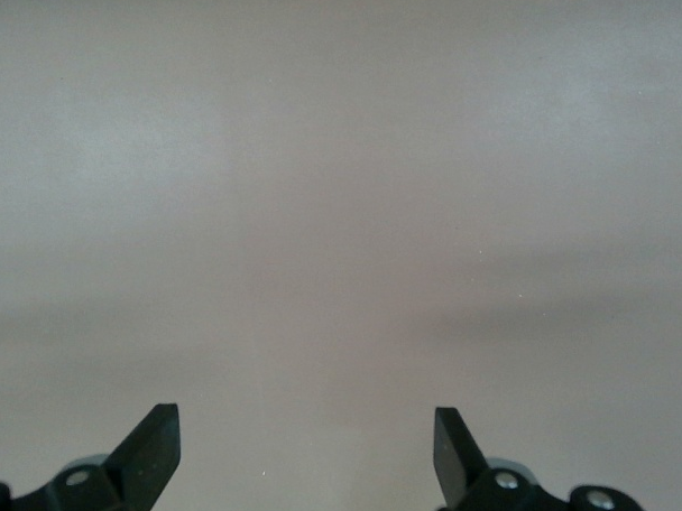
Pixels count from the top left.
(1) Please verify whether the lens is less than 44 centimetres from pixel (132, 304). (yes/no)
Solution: No
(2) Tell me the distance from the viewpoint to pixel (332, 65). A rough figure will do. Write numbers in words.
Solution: Fifty-one centimetres
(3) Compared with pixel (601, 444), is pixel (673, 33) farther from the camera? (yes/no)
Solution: No
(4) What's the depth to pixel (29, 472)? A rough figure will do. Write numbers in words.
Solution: Sixty-one centimetres
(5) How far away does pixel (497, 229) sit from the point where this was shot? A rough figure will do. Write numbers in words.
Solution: Fifty-five centimetres
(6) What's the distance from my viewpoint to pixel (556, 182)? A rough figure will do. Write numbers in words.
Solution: Fifty-four centimetres
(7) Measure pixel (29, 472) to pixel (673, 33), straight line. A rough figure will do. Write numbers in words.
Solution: One hundred one centimetres
